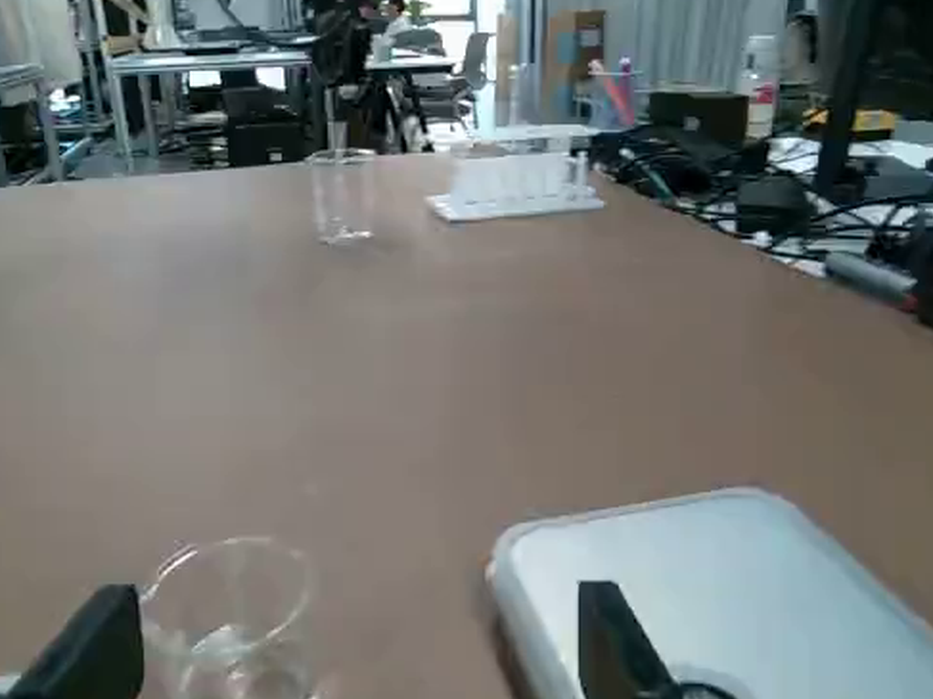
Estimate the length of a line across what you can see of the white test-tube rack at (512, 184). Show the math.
True size ≈ 18.8 cm
Edges: (448, 191), (587, 179)
Size in the image = √((587 − 448)² + (191 − 179)²) = 140 px
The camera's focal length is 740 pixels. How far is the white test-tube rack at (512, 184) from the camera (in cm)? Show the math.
Distance from the camera = focal length × true size ÷ size in the image = 740 × 18.8 ÷ 140 = 99.4 cm
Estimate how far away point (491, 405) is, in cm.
50.9
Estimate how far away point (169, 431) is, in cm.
48.9
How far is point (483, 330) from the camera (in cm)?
62.8
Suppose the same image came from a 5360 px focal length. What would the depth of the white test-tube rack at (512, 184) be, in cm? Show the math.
Distance from the camera = focal length × true size ÷ size in the image = 5360 × 18.8 ÷ 140 = 719.8 cm
